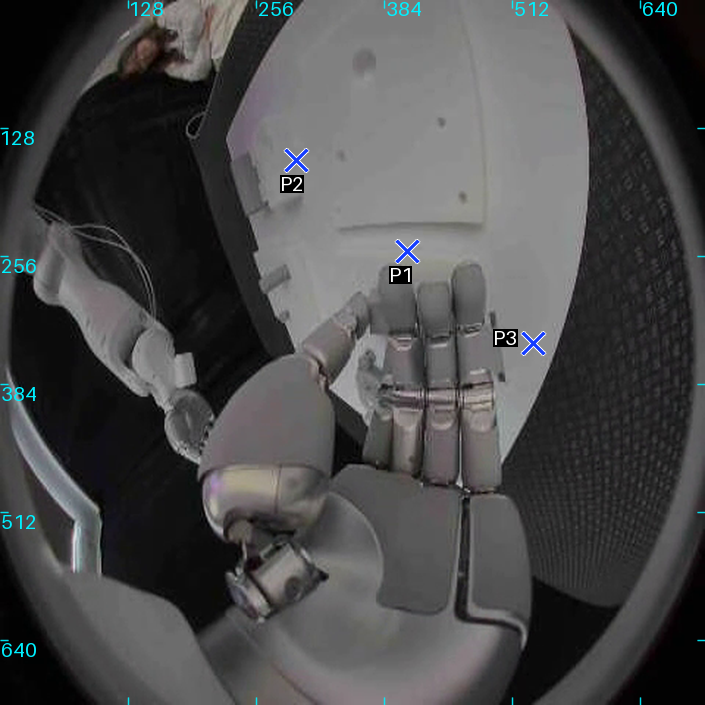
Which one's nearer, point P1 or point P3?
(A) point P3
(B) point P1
(A) point P3
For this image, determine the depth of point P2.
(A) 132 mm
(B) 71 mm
(A) 132 mm
